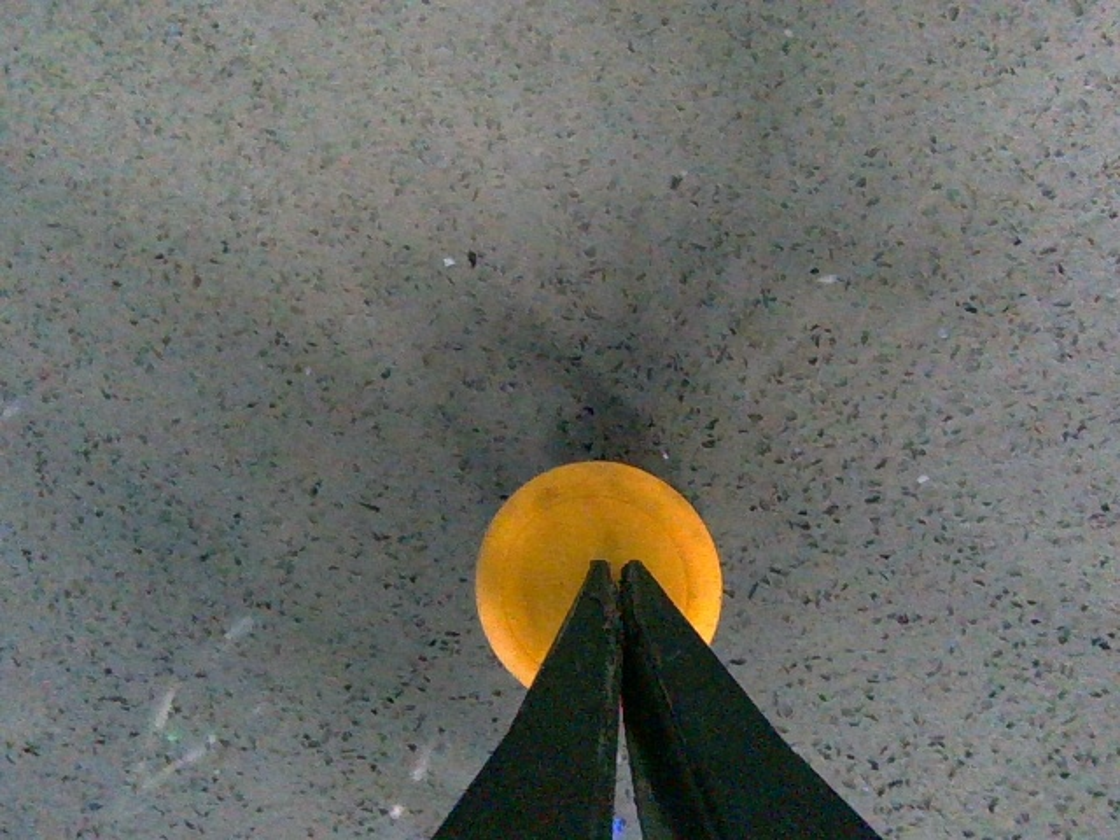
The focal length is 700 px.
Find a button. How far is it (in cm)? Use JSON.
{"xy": [560, 534], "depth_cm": 10.1}
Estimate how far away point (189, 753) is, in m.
0.172
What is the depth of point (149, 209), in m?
0.184
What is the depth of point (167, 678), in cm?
17.4
